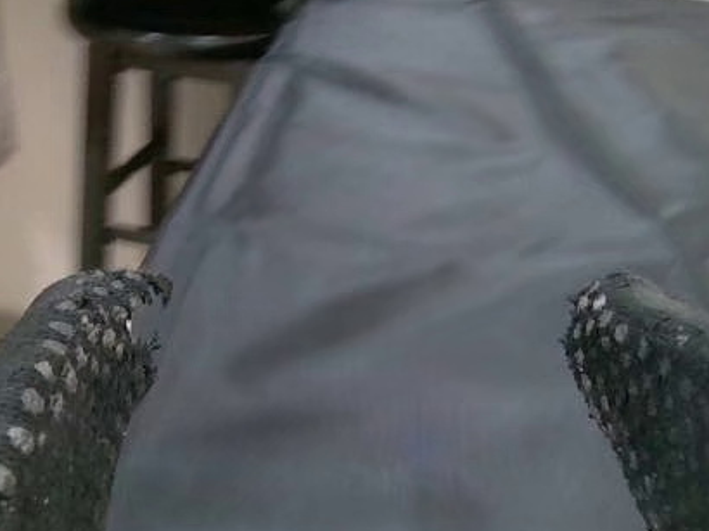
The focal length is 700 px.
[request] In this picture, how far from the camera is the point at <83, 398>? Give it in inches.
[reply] It's 2.8 inches away.
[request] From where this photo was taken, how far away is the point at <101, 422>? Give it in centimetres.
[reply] Somewhere near 7.5 centimetres.
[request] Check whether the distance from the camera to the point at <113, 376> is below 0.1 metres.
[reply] Yes
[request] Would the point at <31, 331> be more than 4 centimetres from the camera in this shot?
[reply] Yes
